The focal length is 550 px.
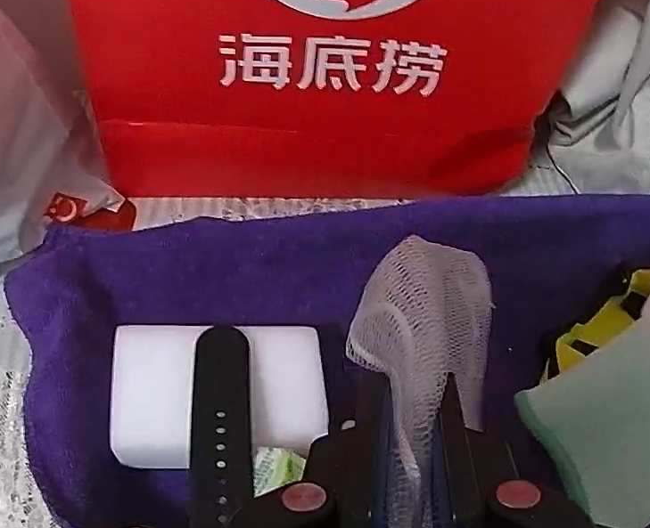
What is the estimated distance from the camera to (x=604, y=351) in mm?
174

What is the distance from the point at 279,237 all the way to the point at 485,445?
16.1 cm

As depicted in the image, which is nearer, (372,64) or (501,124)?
(372,64)

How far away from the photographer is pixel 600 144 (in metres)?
0.30

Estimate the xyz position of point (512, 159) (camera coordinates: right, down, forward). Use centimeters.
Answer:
(10.0, -5.7, 28.1)

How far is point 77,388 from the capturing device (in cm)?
18.8

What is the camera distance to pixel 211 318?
0.778 feet

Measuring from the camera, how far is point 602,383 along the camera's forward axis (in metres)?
0.17

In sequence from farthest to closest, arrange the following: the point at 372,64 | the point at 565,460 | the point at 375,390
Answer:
the point at 372,64 → the point at 565,460 → the point at 375,390

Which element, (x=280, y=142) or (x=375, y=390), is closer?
(x=375, y=390)

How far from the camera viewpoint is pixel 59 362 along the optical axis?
0.19 meters

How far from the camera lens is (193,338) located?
20.1cm

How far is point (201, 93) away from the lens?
23.3 centimetres

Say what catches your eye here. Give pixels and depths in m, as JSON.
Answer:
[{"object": "black strap", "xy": [223, 416], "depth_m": 0.179}, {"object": "purple towel", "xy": [254, 273], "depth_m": 0.240}]

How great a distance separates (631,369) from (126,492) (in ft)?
0.61

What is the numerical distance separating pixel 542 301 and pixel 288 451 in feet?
0.54

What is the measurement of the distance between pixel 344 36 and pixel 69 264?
14.8cm

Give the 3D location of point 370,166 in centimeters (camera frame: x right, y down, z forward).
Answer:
(2.2, -4.9, 27.2)
